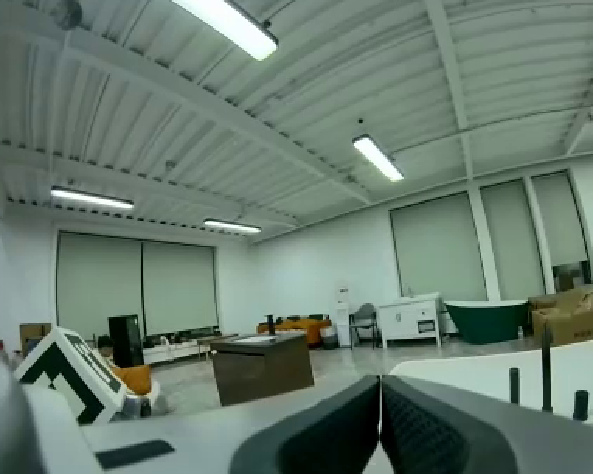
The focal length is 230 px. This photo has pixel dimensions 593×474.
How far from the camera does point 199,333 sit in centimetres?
543.4

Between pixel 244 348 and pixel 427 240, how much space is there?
3.536m

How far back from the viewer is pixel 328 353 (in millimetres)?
3935

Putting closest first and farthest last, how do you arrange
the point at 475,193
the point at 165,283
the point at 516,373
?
1. the point at 516,373
2. the point at 475,193
3. the point at 165,283

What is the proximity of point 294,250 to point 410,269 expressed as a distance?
278.8 centimetres

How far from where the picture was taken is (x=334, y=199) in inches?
184.26

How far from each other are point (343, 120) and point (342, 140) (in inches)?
15.01

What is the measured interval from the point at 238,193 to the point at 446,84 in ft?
11.497

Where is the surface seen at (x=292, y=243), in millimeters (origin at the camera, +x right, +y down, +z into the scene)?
(-99, 148, 5779)

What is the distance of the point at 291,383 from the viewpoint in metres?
1.713

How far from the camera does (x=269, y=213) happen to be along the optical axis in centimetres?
513.2

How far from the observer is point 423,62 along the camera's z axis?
1637 millimetres

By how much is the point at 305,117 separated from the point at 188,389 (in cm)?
372.6

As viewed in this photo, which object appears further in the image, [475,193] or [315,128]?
[475,193]

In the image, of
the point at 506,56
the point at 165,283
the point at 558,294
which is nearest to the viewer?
the point at 506,56

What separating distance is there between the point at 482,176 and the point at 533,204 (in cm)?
105.0

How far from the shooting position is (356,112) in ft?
7.798

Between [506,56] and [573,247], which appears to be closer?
[506,56]

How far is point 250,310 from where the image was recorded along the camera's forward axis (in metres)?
6.139

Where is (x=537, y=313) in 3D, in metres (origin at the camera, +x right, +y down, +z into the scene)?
(2.690, 0.866, 1.646)

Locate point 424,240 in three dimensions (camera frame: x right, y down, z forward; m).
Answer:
(2.303, 0.029, 3.833)

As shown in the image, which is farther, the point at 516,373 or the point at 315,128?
the point at 315,128

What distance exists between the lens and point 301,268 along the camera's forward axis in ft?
17.888
